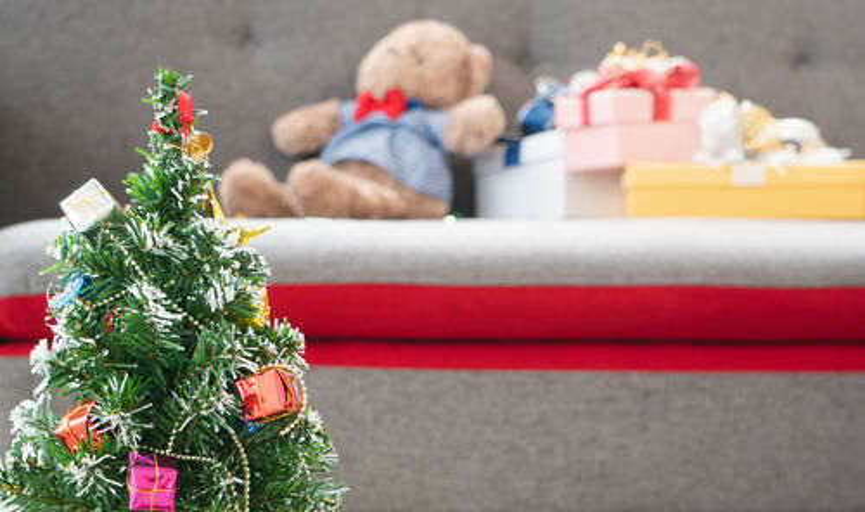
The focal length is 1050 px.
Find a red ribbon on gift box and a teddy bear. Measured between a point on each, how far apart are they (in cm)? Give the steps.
Red ribbon on gift box: at (647, 83), depth ≈ 131.7 cm
Teddy bear: at (379, 134), depth ≈ 142.5 cm
Offset in the image plane ≈ 34.6 cm
Depth offset = 142.5 − 131.7 = 10.8 cm
Distance = √(offset in the image plane² + depth offset²) = √(34.6² + 10.8²) = 36.2 cm
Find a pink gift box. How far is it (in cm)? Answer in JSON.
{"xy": [630, 106], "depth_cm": 128.2}
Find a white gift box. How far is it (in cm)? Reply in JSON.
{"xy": [542, 182], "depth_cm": 136.9}
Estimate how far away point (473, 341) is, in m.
1.03
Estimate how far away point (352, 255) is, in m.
1.01
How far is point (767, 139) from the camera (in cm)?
127.4
